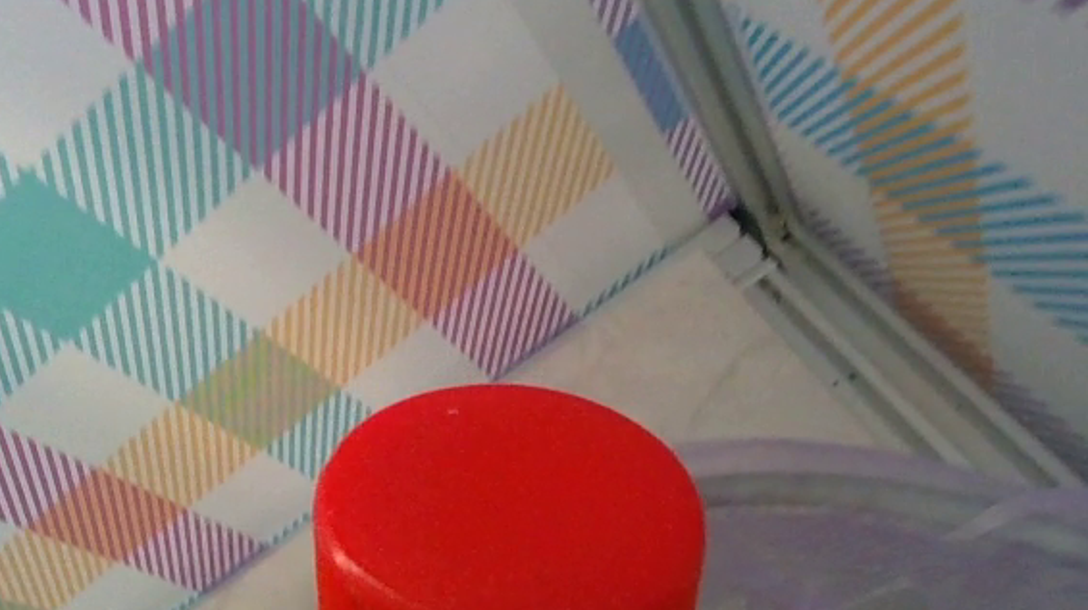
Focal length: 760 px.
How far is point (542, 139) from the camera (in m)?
0.50
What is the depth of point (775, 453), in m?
0.17
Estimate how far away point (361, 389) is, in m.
0.60
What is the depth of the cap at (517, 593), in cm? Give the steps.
Actual span: about 2.8 cm
Endpoints: (318, 593), (696, 593)
Span in the image = 696 - 318 = 378 px
Depth = focal length * actual span / span in the image = 760 * 2.8 / 378 = 5.6 cm
